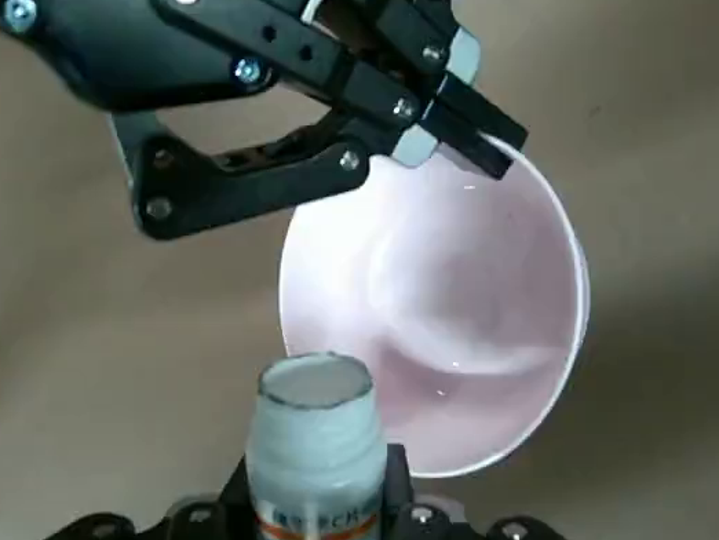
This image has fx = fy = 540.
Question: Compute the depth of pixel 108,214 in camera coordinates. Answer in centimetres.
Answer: Estimated at 42.9 centimeters.

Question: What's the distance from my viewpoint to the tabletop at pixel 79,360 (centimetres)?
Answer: Its depth is about 41.6 centimeters.

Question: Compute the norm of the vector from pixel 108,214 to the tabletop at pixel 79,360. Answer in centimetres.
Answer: Close to 11.8 centimeters.

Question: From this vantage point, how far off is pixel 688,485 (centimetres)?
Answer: It's about 37.8 centimeters away.

